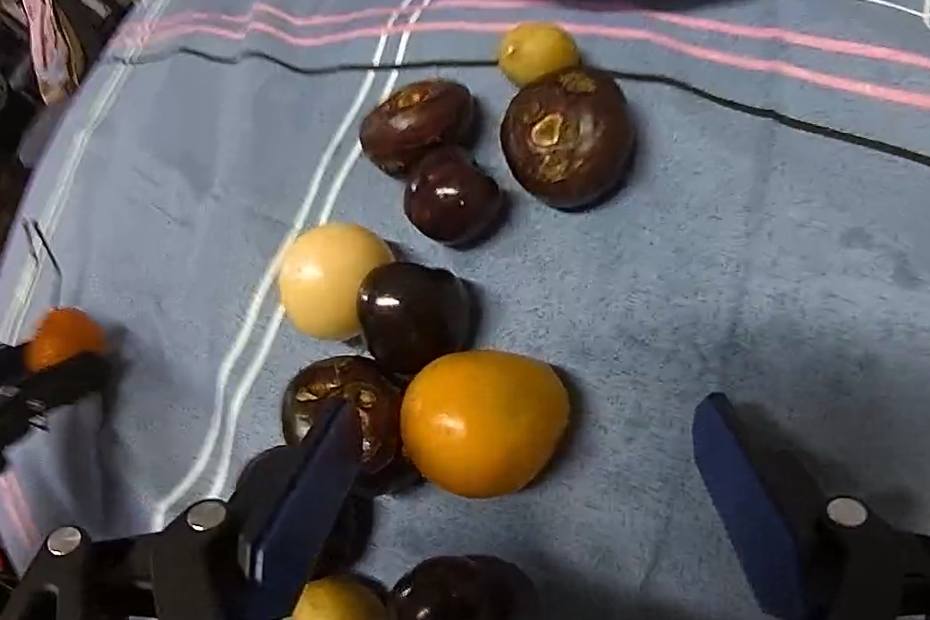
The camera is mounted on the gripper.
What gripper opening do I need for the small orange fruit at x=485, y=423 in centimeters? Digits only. 4.3
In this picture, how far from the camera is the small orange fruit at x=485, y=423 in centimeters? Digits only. 12.0
